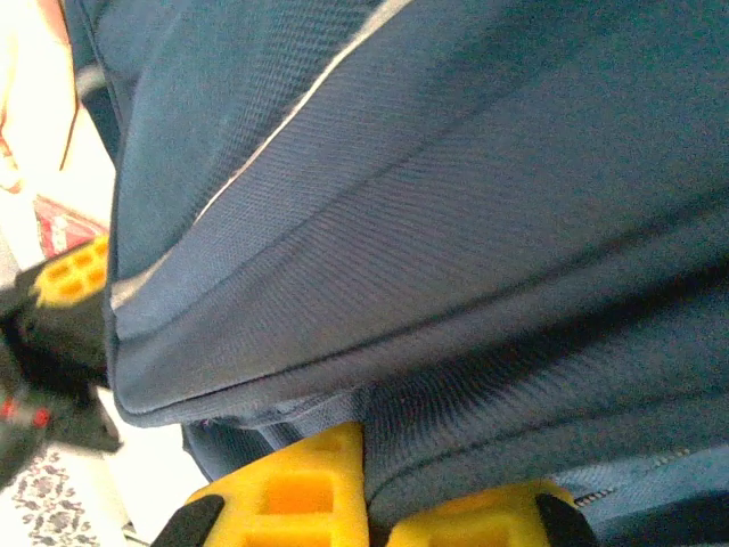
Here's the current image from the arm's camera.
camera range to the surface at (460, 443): 61 mm.
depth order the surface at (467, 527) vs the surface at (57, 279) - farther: The surface at (57, 279).
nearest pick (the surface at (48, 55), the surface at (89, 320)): The surface at (89, 320).
